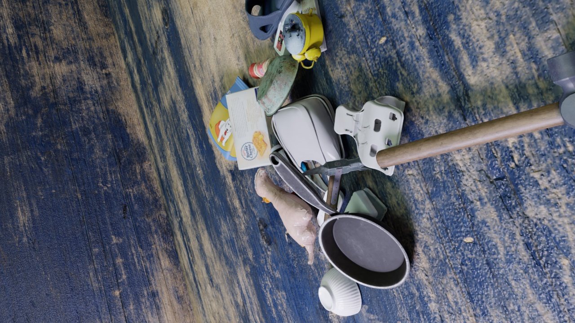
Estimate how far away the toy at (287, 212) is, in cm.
106.0
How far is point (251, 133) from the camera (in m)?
1.075
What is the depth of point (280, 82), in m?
0.931
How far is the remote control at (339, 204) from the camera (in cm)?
94.6
